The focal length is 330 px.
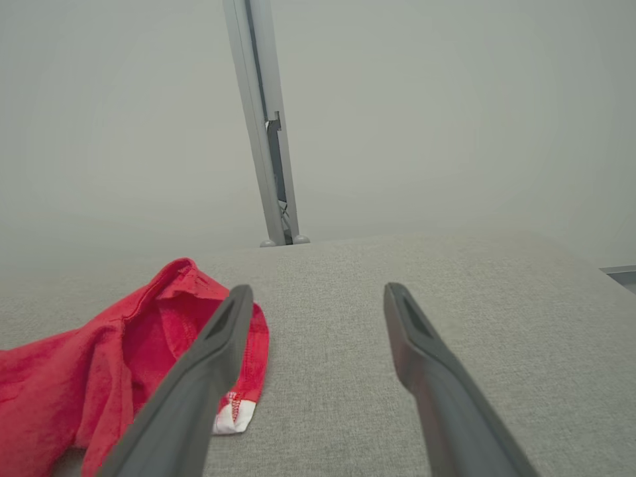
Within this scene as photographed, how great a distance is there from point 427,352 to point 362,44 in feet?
2.080

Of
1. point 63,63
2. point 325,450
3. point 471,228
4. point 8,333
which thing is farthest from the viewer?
point 471,228

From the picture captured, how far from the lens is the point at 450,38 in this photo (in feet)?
1.938

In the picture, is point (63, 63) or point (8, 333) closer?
point (8, 333)

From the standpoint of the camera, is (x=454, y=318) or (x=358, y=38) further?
(x=358, y=38)

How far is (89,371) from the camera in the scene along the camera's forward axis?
0.585 ft

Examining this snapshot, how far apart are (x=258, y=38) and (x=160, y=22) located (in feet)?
0.534

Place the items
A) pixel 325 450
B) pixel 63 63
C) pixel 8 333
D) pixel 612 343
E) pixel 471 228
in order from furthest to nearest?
pixel 471 228 > pixel 63 63 > pixel 8 333 > pixel 612 343 > pixel 325 450

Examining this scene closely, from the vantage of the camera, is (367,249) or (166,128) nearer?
(367,249)

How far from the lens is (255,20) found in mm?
577

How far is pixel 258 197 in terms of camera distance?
0.705m

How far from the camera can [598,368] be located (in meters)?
0.224

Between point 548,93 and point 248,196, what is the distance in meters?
0.617

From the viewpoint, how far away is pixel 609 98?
63.2 centimetres

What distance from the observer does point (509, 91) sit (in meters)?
0.628

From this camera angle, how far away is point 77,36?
0.560m

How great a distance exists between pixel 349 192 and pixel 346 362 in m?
0.512

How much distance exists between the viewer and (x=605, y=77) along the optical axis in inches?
24.25

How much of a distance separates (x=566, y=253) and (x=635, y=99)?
1.655ft

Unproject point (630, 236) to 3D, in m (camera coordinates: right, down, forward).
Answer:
(0.752, -0.005, 0.773)

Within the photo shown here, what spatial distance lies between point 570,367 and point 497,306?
75 millimetres

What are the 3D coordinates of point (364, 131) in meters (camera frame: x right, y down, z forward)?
(0.090, -0.208, 0.657)

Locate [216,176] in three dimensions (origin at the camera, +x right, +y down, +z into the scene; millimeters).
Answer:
(-209, -127, 679)
